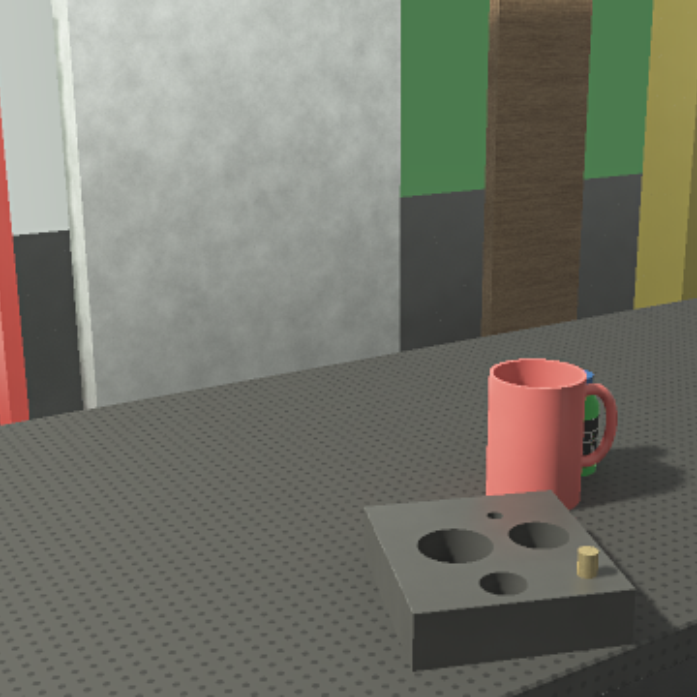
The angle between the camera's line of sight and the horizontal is 17°.
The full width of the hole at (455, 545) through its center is 5.4 centimeters.
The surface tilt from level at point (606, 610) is 90°.
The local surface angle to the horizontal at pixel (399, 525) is 0°.
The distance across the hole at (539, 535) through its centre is 4.4 centimeters.
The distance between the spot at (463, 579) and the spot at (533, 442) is 20.4 centimeters.
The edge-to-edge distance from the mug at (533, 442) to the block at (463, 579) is 4.2 centimeters.
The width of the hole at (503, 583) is 3.2 centimeters.
